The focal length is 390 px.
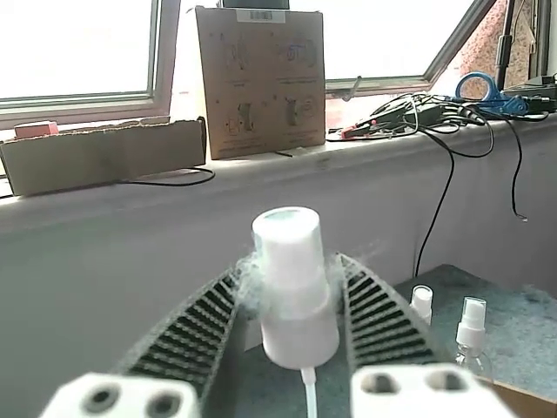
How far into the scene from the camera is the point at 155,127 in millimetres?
389

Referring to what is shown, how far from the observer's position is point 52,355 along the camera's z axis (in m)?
0.416

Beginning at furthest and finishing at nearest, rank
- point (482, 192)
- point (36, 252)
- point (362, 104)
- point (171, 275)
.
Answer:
1. point (362, 104)
2. point (482, 192)
3. point (171, 275)
4. point (36, 252)

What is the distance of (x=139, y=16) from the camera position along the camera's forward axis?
2.236 feet

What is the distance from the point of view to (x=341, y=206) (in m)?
0.594

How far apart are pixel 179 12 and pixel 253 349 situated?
1.907 ft

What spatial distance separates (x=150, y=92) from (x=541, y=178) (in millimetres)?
884

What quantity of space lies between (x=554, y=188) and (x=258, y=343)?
0.827m

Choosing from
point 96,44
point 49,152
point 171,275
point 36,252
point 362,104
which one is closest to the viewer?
point 49,152

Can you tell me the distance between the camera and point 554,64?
1.061 meters

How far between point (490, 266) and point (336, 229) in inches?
17.87

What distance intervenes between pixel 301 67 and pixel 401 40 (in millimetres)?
692

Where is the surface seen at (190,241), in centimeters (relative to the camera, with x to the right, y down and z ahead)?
(-10.6, 3.9, 47.4)

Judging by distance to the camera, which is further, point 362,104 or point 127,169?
point 362,104

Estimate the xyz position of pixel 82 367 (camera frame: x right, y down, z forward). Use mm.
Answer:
(-216, 175, 434)

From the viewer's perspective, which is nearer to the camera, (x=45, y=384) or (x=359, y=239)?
(x=45, y=384)

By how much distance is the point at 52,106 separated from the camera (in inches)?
29.43

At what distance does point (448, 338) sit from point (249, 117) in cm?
40.0

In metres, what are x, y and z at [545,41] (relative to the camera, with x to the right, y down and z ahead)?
(0.725, -0.455, 1.063)

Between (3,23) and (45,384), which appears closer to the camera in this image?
(45,384)

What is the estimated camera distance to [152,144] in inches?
15.48

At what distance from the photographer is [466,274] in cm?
71.6

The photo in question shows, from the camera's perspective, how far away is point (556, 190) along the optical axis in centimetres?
94.9
